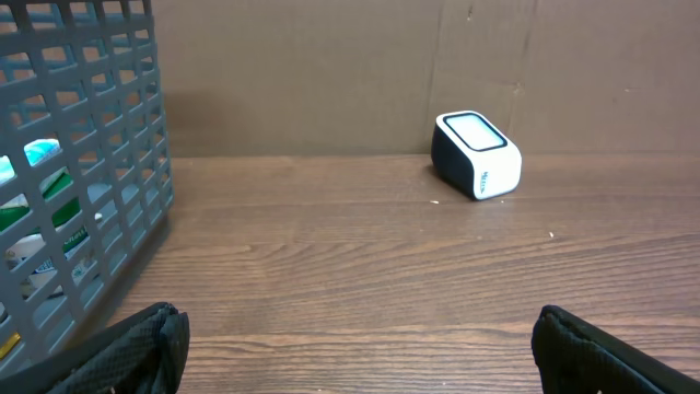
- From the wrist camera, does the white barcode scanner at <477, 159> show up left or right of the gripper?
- Right, no doubt.
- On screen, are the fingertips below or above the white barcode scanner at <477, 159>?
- In the photo, the fingertips are below the white barcode scanner at <477, 159>.
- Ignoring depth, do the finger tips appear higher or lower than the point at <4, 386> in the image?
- The finger tips are higher in the image.
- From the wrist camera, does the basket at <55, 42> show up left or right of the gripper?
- Left, no doubt.
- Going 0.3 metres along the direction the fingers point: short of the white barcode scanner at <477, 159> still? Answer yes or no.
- yes
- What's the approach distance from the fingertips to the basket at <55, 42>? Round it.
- About 6 inches along the axis.
